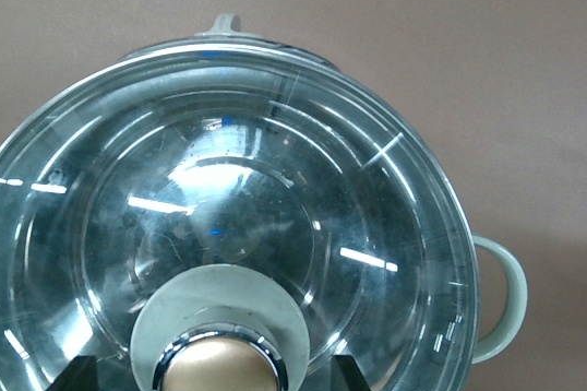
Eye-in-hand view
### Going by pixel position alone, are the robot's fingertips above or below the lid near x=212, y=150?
Below.

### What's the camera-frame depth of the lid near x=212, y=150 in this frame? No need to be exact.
20 centimetres.

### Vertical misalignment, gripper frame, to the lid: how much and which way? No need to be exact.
9 centimetres up.

